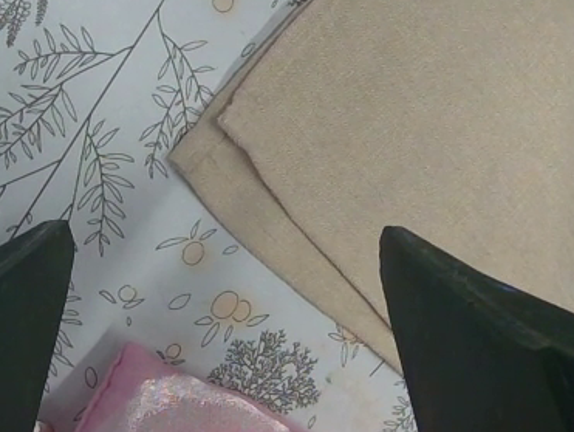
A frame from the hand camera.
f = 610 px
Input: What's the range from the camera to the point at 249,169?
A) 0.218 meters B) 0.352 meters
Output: A
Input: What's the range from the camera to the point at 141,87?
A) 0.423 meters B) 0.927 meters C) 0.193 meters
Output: C
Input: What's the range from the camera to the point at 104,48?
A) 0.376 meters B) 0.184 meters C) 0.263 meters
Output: B
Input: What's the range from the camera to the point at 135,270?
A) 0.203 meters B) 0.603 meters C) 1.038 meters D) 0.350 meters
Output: A
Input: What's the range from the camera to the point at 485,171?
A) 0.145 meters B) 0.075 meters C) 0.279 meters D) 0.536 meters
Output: C
